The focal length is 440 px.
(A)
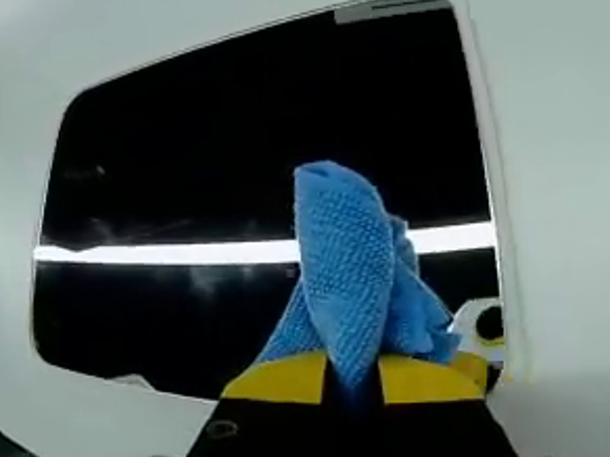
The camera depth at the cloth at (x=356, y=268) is 4.3 inches.
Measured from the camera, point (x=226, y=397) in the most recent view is 3.5 inches away.
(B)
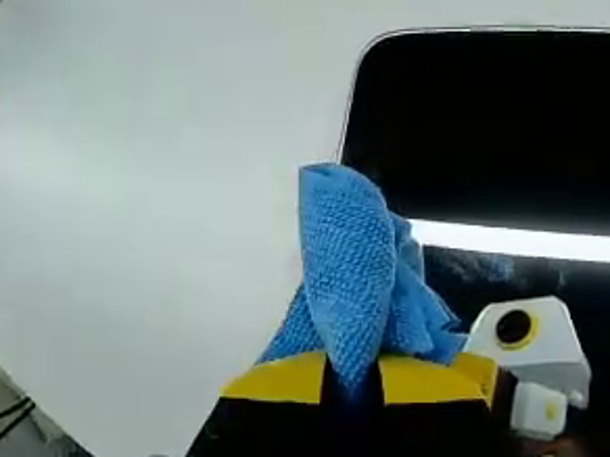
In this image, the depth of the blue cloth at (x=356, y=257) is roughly 4.5 inches.
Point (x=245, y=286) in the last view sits 6.8 inches from the camera.
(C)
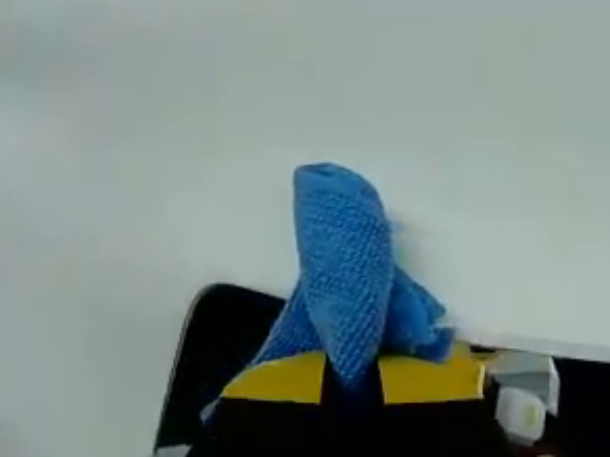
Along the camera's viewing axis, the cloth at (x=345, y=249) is 4.5 inches out.
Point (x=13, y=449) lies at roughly 7.8 inches from the camera.
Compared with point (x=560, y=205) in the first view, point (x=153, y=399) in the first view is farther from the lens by 1.6 inches.
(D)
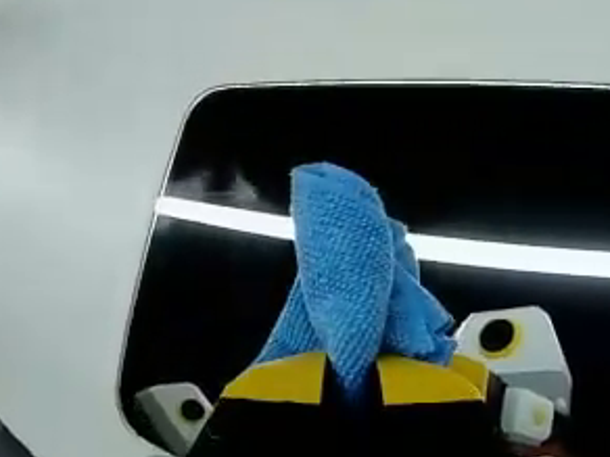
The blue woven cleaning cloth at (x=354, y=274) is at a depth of 4.4 inches.
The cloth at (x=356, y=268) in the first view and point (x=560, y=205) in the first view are 2.9 inches apart.
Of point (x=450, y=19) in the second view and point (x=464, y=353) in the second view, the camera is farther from point (x=450, y=19) in the second view.
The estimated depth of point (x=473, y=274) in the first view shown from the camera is 5.1 inches.
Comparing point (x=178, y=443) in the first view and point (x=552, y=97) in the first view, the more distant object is point (x=178, y=443) in the first view.
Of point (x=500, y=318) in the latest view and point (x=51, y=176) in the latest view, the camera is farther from point (x=51, y=176) in the latest view.
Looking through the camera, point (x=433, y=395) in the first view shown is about 3.4 inches away.
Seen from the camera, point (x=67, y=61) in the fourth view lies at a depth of 11.1 inches.
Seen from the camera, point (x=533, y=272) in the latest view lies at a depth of 4.8 inches.
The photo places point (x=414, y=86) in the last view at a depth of 6.1 inches.
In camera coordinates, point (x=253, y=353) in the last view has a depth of 6.1 inches.
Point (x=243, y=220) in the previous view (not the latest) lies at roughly 6.9 inches from the camera.
